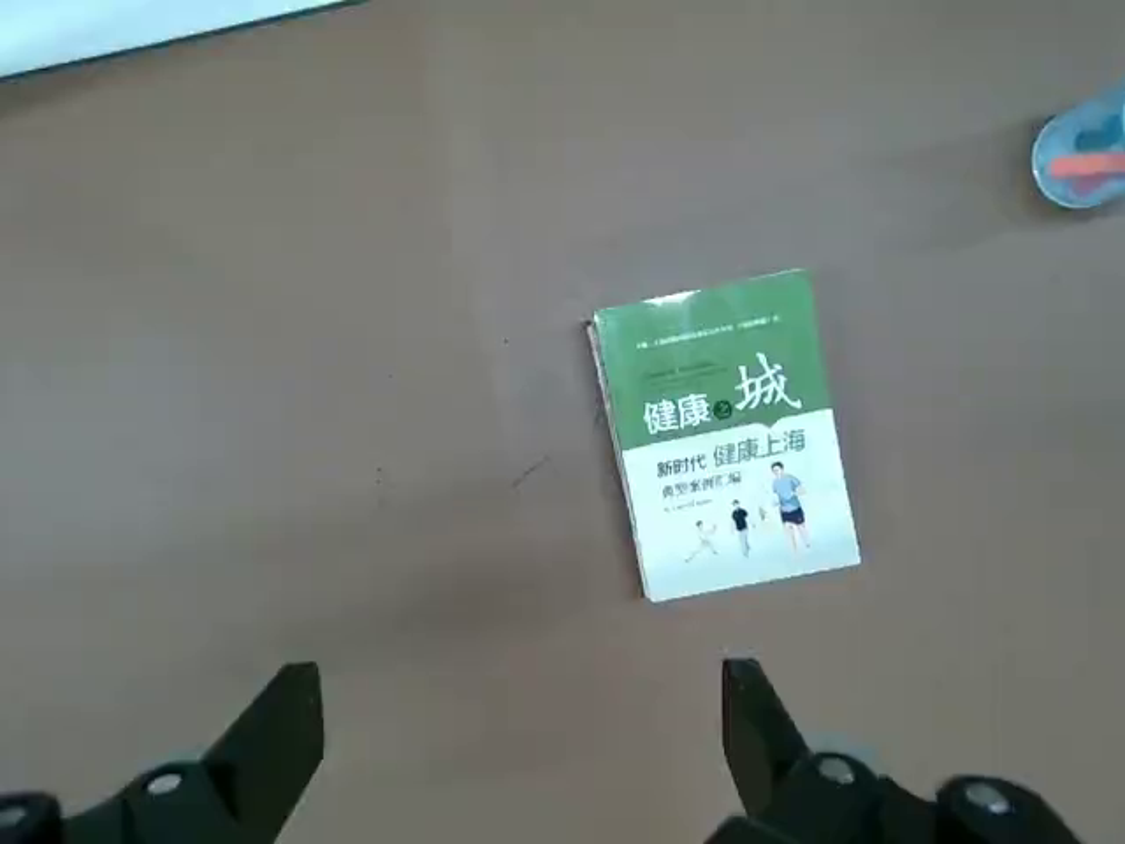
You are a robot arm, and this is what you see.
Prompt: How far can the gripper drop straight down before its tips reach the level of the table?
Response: Around 43.2 cm

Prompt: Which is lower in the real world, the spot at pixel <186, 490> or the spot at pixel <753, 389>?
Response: The spot at pixel <186, 490>

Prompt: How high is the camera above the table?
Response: Around 58.5 cm

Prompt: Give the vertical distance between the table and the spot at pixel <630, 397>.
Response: Around 4.4 cm

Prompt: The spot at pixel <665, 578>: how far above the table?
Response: Around 3.9 cm

